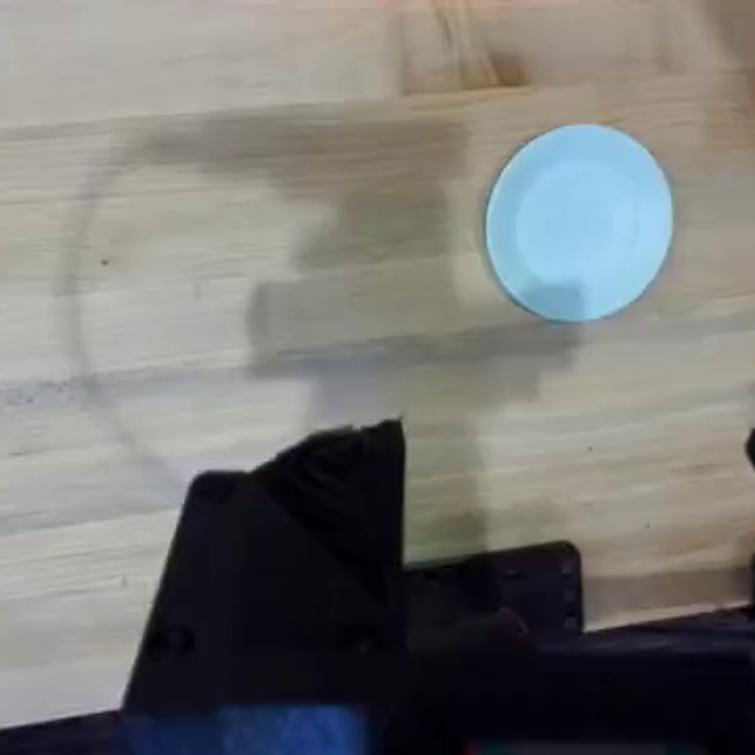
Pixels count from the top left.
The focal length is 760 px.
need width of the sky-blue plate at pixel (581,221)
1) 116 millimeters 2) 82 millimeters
1

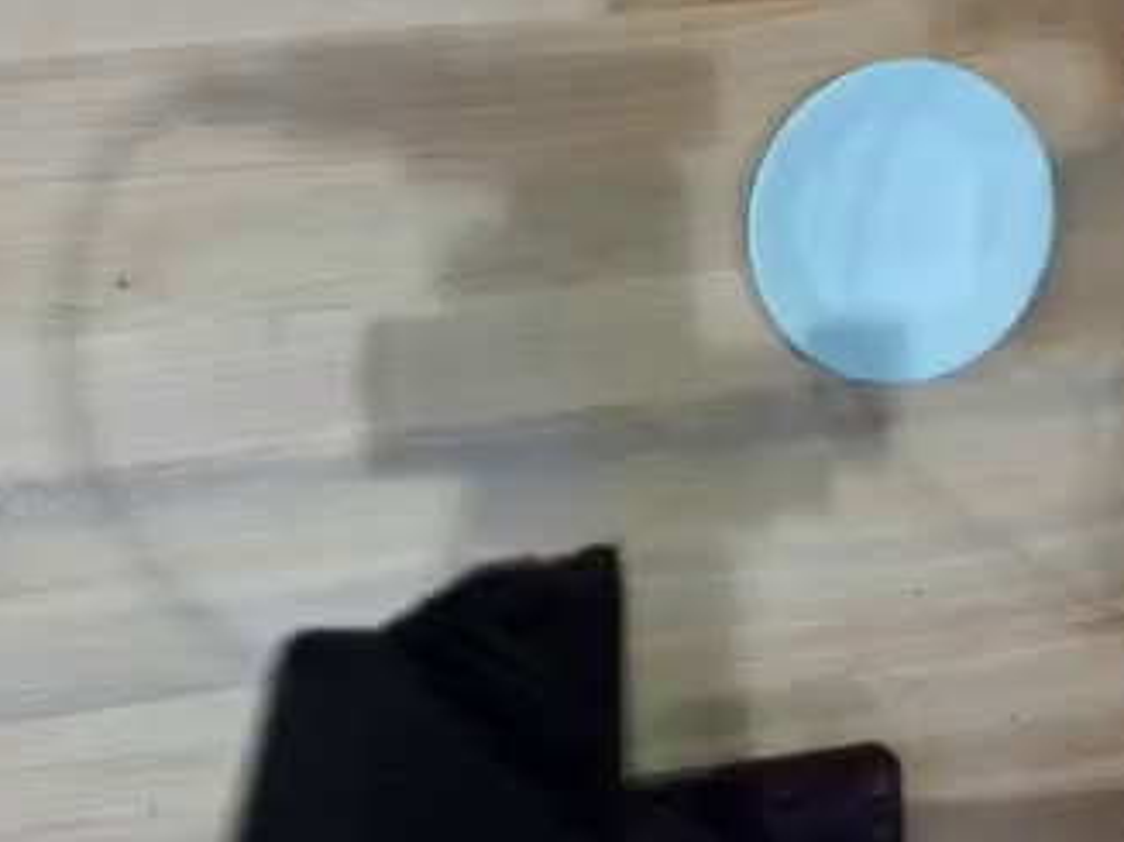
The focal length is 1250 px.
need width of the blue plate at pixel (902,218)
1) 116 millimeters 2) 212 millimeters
1

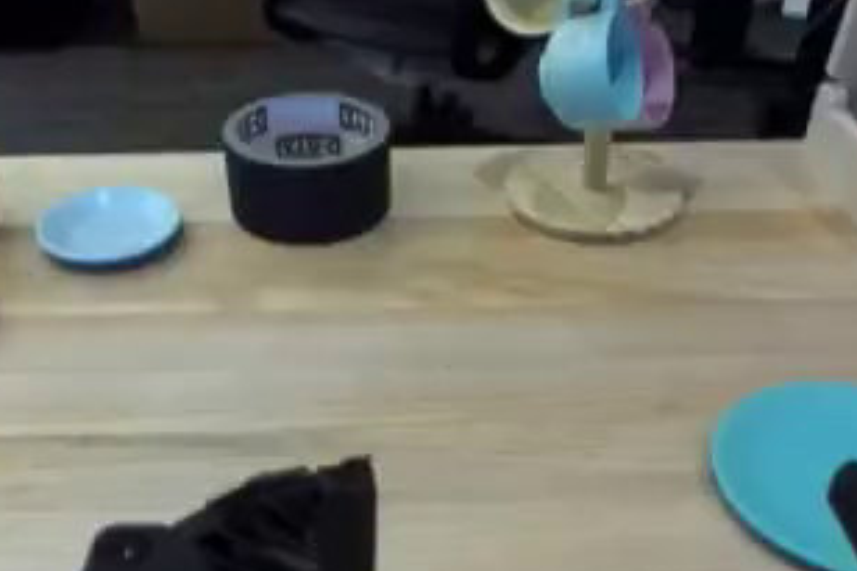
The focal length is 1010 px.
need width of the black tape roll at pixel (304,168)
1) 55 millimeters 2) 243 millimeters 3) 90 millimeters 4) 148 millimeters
3

